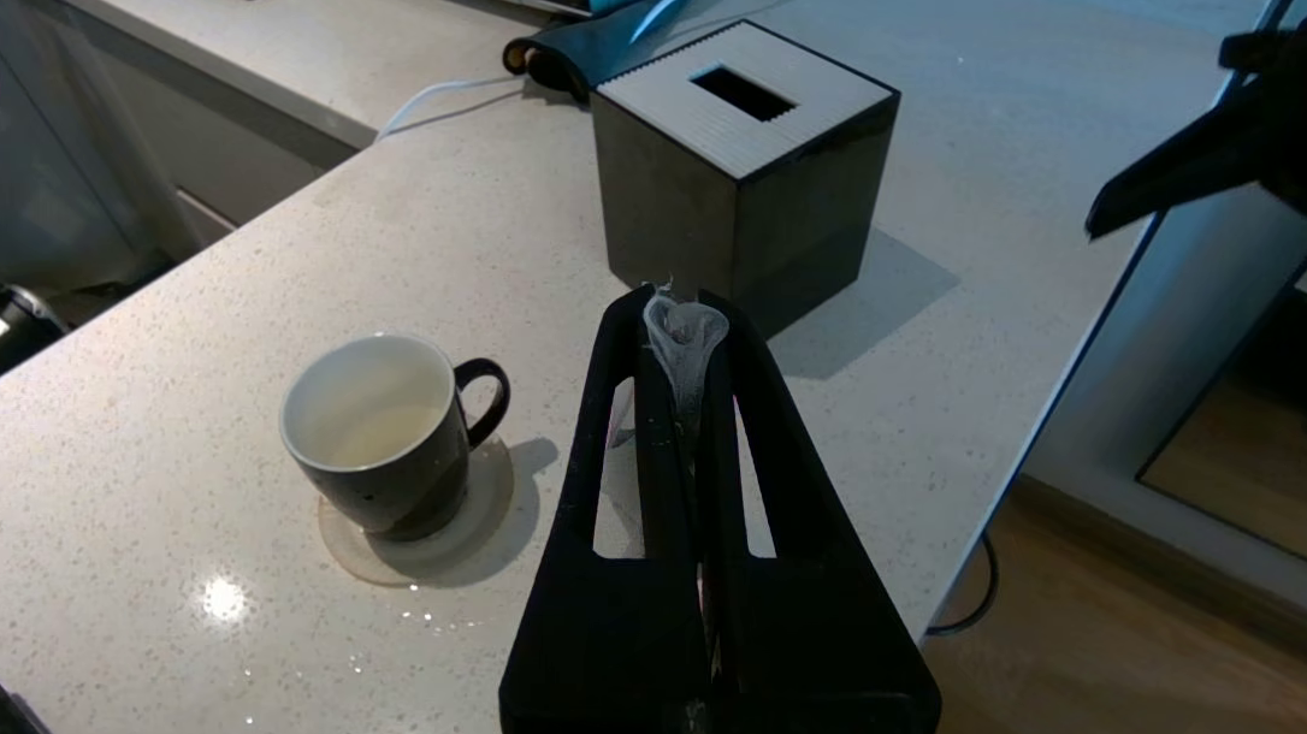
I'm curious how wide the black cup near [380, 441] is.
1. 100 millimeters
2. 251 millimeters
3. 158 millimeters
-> 1
